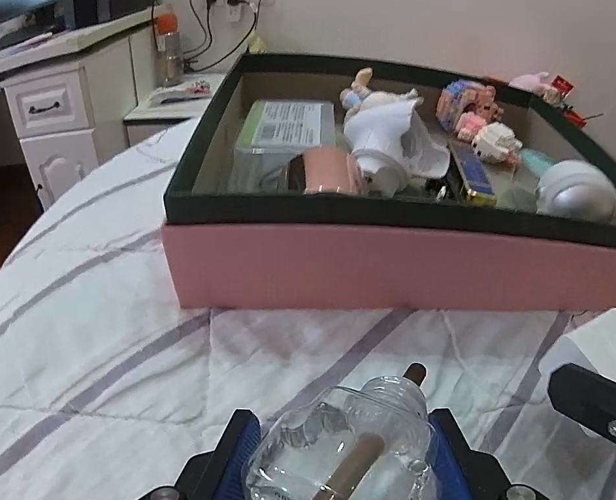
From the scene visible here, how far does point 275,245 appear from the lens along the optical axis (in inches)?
6.20

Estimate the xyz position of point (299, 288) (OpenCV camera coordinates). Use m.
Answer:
(-0.004, 0.016, 0.172)

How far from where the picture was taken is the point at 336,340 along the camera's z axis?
16.7 cm

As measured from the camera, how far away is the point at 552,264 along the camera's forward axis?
16.5cm

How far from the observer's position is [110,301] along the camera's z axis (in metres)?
0.175

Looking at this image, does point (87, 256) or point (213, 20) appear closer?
point (87, 256)

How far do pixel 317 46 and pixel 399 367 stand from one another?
133.1 cm

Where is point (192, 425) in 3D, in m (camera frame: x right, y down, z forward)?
(-0.043, 0.062, 0.132)

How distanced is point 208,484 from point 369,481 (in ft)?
0.151

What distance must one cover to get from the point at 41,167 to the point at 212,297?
116.3cm

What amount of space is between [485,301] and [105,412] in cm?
17.6

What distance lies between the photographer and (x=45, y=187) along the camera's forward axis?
3.461ft

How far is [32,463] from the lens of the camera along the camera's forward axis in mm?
110

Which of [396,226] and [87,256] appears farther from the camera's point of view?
[87,256]

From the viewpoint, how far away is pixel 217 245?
0.157 m

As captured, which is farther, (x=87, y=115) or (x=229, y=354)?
(x=87, y=115)

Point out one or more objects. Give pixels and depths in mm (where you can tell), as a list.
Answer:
- striped quilt [98, 381]: 141 mm
- clear glass bottle [347, 487]

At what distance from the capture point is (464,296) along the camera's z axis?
179mm
